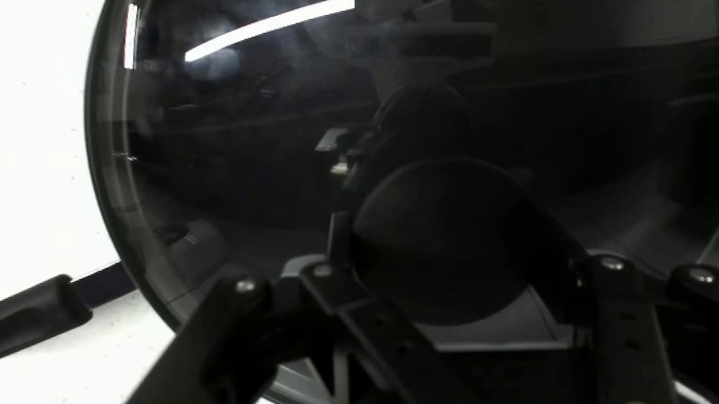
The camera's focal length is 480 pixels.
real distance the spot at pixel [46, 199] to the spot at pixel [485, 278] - 26 cm.
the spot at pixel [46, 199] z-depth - 28 cm.
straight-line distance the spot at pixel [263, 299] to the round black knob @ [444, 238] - 6 cm.
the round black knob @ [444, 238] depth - 15 cm.
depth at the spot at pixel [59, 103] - 25 cm.
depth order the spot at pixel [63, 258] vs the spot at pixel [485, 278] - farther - The spot at pixel [63, 258].
